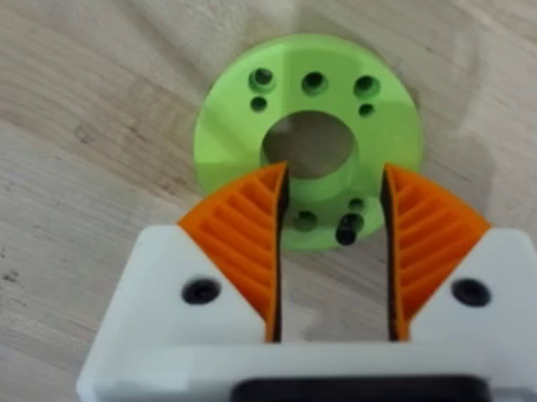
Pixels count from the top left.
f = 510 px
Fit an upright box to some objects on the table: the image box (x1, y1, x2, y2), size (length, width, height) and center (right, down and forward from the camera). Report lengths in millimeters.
green plastic ring: [194, 34, 423, 250]; [80, 78, 21]; [16, -25, 196] mm

